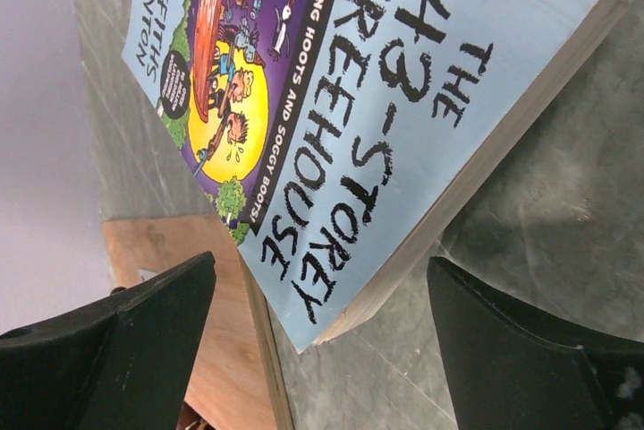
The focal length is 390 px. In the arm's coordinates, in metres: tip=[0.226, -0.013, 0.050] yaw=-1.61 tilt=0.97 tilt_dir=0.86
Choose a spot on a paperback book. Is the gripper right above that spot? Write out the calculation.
Paperback book: pixel (351, 134)
Where the gripper would land: (319, 262)
Offset right in the image ≈ 0.022 m
Offset up in the image ≈ 0.051 m
Image right, in the arm's axes = (cos(yaw), sin(yaw)) = (cos(-1.61), sin(-1.61)) = (-0.039, -0.999)
Image up, in the arm's axes = (-sin(yaw), cos(yaw)) = (0.999, -0.039)
Move = offset right · image right + offset up · image up = 0.022 · (-0.039, -0.999) + 0.051 · (0.999, -0.039) = (0.050, -0.024) m
New position = tip + move = (0.226, -0.013) + (0.050, -0.024) = (0.276, -0.037) m
Length of the move = √(0.050² + (-0.024)²) = 0.055 m
Lined up (within 0.02 m)? 0.055 ≥ 0.02, so no
